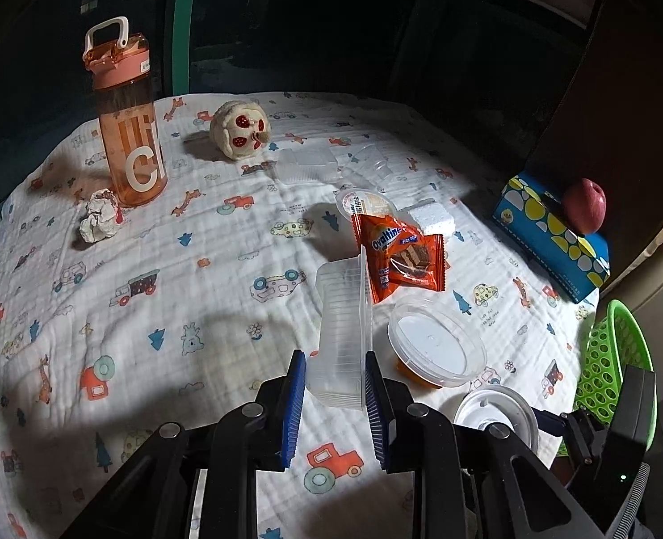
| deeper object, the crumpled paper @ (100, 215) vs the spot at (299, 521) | the crumpled paper @ (100, 215) |
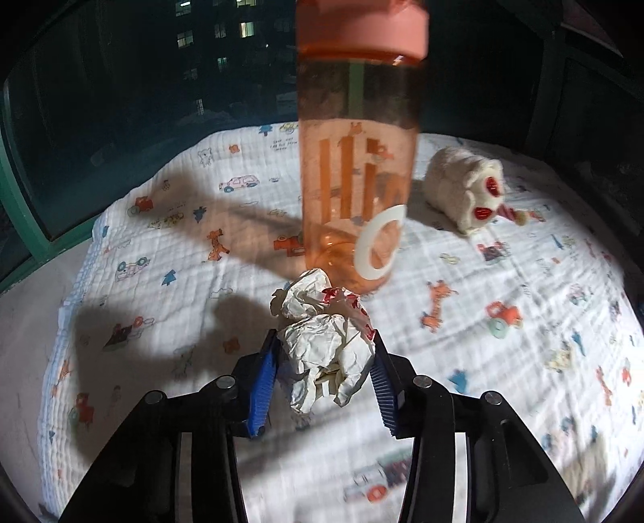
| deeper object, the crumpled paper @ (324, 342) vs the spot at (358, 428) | the spot at (358, 428) |
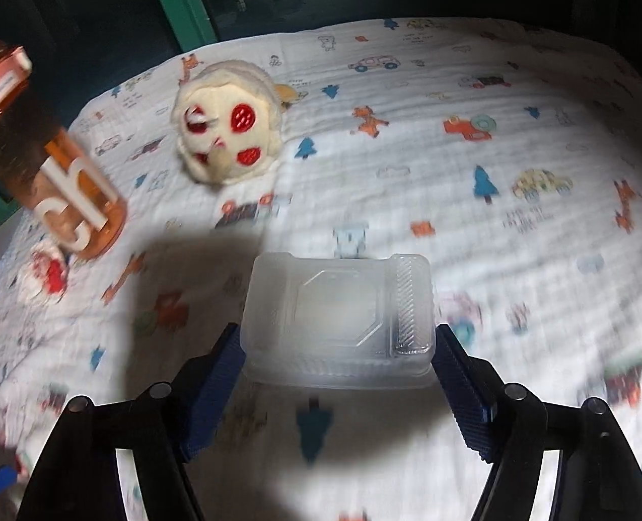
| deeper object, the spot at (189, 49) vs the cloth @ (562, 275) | the spot at (189, 49) |
